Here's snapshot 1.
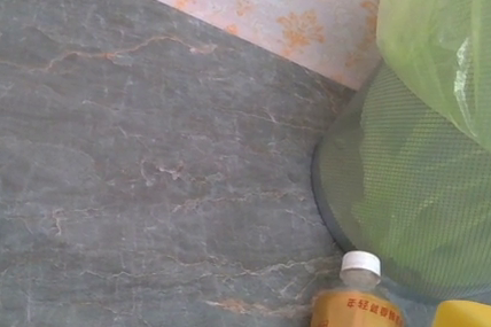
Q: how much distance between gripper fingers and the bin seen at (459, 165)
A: 289 mm
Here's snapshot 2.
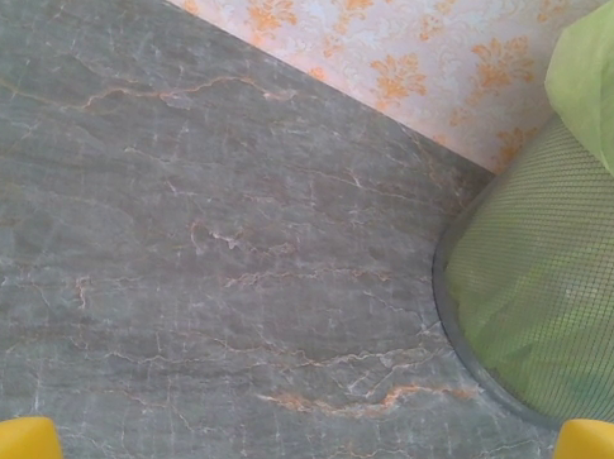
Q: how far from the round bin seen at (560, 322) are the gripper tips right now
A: 270 mm
